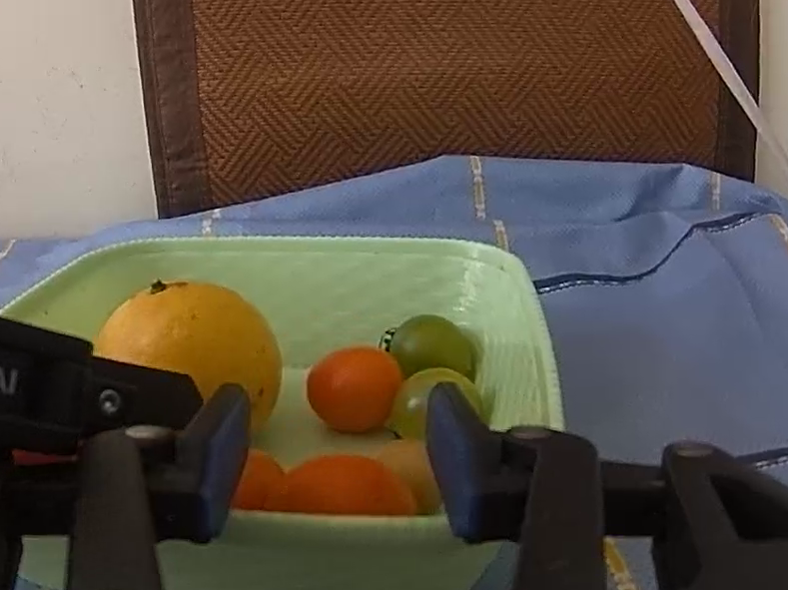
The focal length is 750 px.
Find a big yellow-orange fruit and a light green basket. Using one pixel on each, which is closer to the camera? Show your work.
Big yellow-orange fruit: at (199, 329), depth ≈ 21.9 cm
Light green basket: at (327, 293), depth ≈ 29.1 cm
Depths: 21.9 < 29.1
Closer to the camera: big yellow-orange fruit
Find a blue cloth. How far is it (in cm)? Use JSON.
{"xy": [698, 310], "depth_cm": 30.6}
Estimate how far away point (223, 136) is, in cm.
44.0
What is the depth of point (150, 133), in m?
0.45
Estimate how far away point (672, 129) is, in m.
0.43
